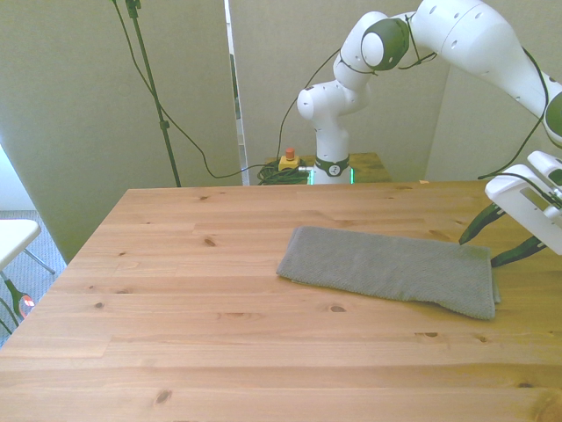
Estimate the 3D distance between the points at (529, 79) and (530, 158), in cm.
19.8
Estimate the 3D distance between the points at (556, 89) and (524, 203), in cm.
24.7
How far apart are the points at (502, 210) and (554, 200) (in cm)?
7.5
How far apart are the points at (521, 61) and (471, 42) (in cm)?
11.3
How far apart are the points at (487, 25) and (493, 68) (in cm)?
8.1
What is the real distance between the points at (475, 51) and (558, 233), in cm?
36.0
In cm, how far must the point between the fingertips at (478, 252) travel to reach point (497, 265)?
4.3
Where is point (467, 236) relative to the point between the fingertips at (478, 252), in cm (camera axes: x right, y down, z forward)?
-3.3, -3.3, -2.3
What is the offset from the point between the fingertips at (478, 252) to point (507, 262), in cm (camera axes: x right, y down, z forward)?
4.7, 1.7, -1.4
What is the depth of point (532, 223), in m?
0.603
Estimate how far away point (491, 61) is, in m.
0.642
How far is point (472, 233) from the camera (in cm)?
64.3
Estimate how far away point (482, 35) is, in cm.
62.0
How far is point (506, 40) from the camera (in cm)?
62.0
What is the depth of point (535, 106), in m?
0.671
